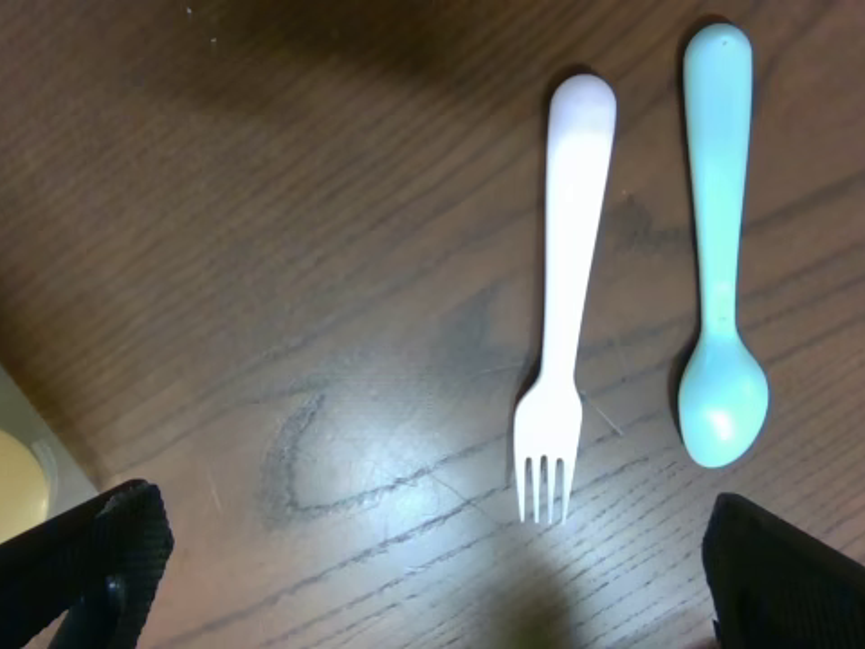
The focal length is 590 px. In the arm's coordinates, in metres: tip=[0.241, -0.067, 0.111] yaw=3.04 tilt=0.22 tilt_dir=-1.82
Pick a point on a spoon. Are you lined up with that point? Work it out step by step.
Spoon: at (723, 399)
Spot straight below the gripper: (417, 347)
Error right in the picture ≈ 0.110 m
Error up in the picture ≈ -0.017 m
Picture right, in the arm's axes = (cos(yaw), sin(yaw)) = (cos(3.04), sin(3.04)) = (-0.995, 0.101)
Picture up, in the arm's axes = (-sin(yaw), cos(yaw)) = (-0.101, -0.995)
Move = error right × picture right + error up × picture up = 0.110 × (-0.995, 0.101) + (-0.017) × (-0.101, -0.995) = (-0.108, 0.028) m
Target = tip + move = (0.241, -0.067) + (-0.108, 0.028) = (0.133, -0.039) m
Length of the move = √((-0.108)² + 0.028²) = 0.112 m
Lined up (within 0.02 m)? 0.112 ≥ 0.02, so no
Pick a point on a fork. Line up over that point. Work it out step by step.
Fork: at (582, 109)
Spot straight below the gripper: (417, 347)
Error right in the picture ≈ 0.053 m
Error up in the picture ≈ 0.082 m
Picture right, in the arm's axes = (cos(yaw), sin(yaw)) = (cos(3.04), sin(3.04)) = (-0.995, 0.101)
Picture up, in the arm's axes = (-sin(yaw), cos(yaw)) = (-0.101, -0.995)
Move = error right × picture right + error up × picture up = 0.053 × (-0.995, 0.101) + 0.082 × (-0.101, -0.995) = (-0.061, -0.076) m
Target = tip + move = (0.241, -0.067) + (-0.061, -0.076) = (0.180, -0.143) m
Length of the move = √((-0.061)² + (-0.076)²) = 0.097 m
Lined up before moving (within 0.02 m)? 0.097 ≥ 0.02, so no
